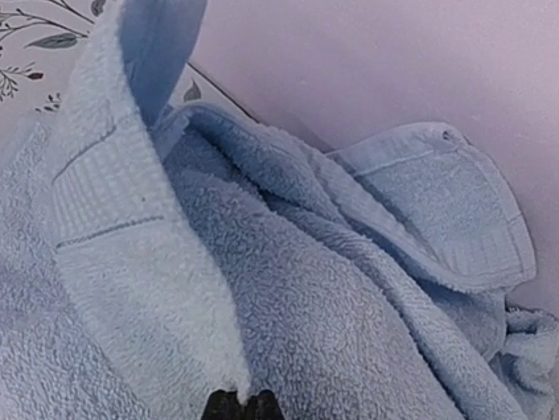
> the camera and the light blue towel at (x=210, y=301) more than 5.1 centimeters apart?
yes
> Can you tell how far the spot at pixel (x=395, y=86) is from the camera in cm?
It's roughly 18.6 centimeters from the lens.
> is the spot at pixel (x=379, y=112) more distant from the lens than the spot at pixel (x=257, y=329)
yes
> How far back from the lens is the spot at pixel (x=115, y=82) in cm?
Approximately 8.4 centimeters.
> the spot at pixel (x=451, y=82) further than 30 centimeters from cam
no
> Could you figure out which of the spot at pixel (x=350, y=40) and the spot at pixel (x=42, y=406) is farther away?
The spot at pixel (x=350, y=40), I'd say.
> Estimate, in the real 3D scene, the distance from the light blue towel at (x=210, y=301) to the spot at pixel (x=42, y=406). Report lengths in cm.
Roughly 5.8 centimeters.
